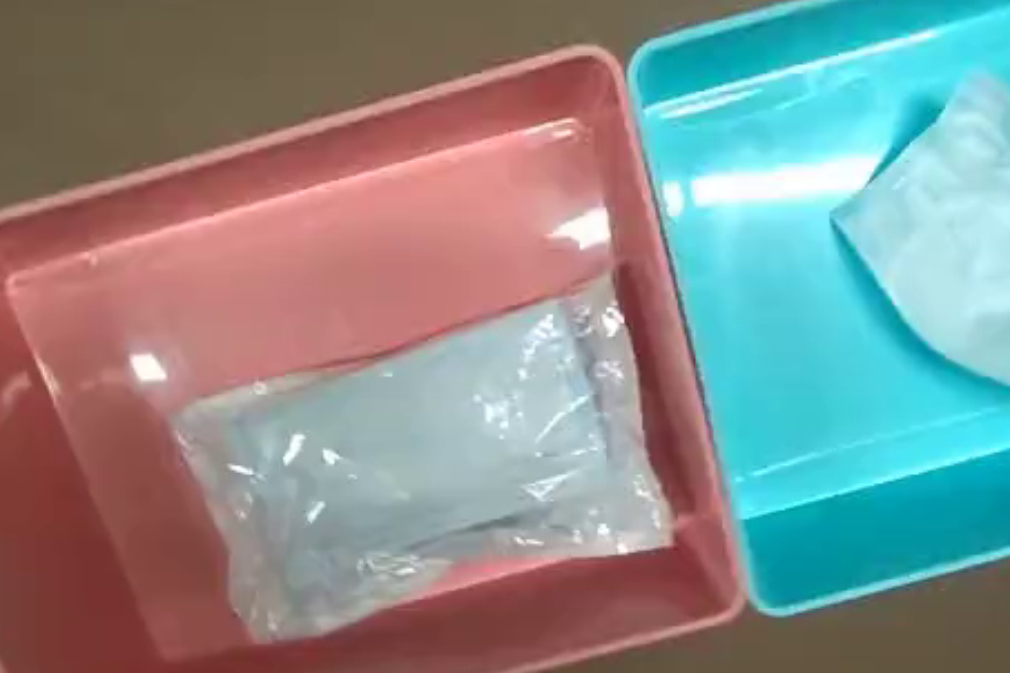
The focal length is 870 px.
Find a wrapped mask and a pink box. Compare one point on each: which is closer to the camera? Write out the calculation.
Wrapped mask: at (422, 460), depth ~ 42.4 cm
Pink box: at (10, 584), depth ~ 38.2 cm
Depths: 38.2 < 42.4
Closer: pink box
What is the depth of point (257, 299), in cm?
42.0
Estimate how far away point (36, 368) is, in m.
0.422
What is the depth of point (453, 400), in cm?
42.2
